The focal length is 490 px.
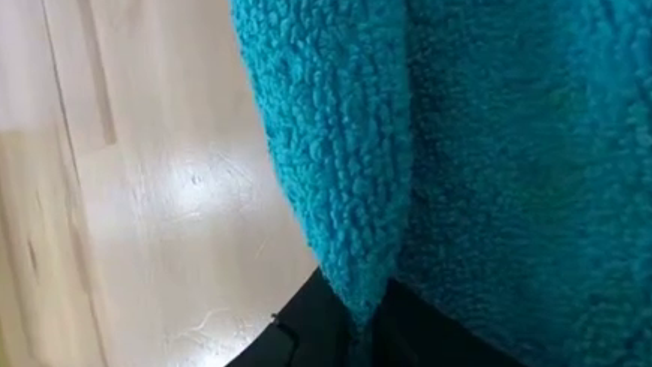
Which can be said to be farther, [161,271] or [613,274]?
[161,271]

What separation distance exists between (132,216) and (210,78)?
0.254 feet

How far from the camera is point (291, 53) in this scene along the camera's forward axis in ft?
0.290

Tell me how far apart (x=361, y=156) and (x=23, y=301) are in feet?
1.014

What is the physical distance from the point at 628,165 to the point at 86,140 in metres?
0.208

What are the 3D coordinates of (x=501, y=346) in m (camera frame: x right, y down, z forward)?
(0.033, 0.031, 0.093)

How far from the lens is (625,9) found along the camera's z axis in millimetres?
76

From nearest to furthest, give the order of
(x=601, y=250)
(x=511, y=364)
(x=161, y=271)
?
(x=511, y=364), (x=601, y=250), (x=161, y=271)

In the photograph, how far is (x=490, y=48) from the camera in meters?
0.090

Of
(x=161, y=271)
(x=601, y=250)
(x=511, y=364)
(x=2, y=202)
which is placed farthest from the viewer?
(x=2, y=202)

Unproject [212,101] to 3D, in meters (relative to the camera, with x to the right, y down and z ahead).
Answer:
(-0.036, -0.026, 0.154)

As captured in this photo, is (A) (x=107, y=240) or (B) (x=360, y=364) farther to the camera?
(A) (x=107, y=240)

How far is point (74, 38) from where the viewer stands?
0.208 metres

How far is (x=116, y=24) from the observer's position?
0.185m

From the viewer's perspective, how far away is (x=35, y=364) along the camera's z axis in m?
0.306

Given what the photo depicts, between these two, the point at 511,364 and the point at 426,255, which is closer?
the point at 511,364

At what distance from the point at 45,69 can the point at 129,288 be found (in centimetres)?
11.7

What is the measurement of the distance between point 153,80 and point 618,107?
147 millimetres

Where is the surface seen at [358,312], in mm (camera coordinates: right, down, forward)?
(6, 23, 87)

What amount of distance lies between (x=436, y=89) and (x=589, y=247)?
39 mm

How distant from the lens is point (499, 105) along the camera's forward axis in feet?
0.294

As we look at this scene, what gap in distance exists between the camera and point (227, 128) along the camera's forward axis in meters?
0.151

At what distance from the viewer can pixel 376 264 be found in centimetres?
8.7
